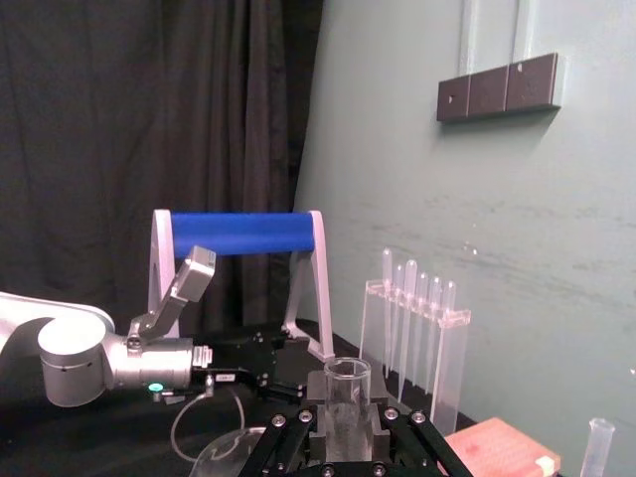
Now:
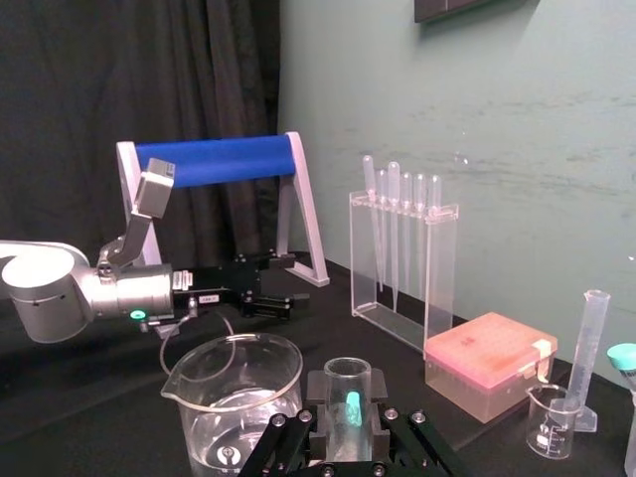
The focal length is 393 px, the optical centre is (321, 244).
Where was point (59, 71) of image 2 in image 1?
[102, 123]
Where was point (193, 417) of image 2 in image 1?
out of view
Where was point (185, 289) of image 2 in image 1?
[204, 366]
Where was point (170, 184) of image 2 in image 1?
[210, 273]
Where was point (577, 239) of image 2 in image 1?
[580, 344]
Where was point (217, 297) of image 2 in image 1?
[233, 377]
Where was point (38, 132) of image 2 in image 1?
[71, 176]
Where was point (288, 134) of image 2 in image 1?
[311, 213]
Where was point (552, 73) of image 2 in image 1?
[560, 185]
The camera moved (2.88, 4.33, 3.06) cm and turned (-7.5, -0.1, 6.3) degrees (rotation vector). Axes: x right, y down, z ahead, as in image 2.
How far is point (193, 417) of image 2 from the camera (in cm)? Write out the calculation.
Same point in image 1: out of view, so can't triangulate
Estimated depth ≈ 24.9 cm
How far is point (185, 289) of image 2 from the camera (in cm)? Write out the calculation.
Same point in image 1: (204, 366)
Lens distortion: small
Without the rotation = (204, 366) rotated by (7.5, 0.1, -6.3) degrees = (219, 323)
Disparity in x = 219 − 185 = 34 px
Pixels from centre = 219 − 321 = -102 px
Depth = (focal length × move right − pixels from centre × move ahead) / disparity = (393 × 2.88 − (-102) × 3.06) / 34 = (1131.84 − (-312.12)) / 34 = 1443.96 / 34 = 42.5 cm
